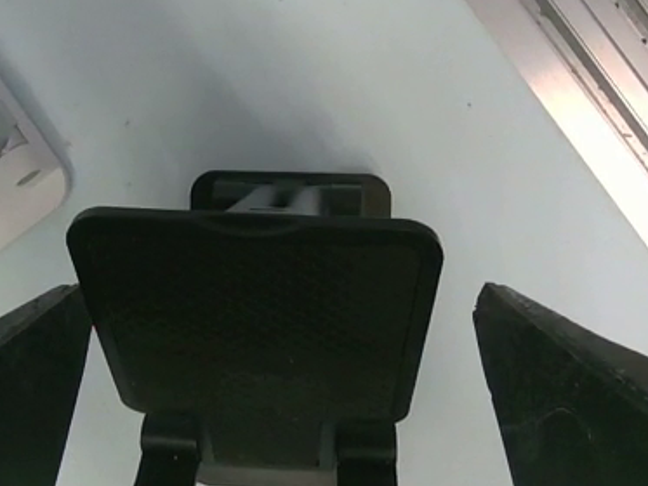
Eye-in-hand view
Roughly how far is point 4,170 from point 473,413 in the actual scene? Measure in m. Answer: 0.191 m.
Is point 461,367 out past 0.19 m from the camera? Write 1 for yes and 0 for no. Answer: 1
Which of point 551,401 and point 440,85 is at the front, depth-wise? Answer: Point 551,401.
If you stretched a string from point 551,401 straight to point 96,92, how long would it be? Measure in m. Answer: 0.193 m.
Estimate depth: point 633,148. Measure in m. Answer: 0.266 m.
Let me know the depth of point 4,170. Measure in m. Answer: 0.237 m.
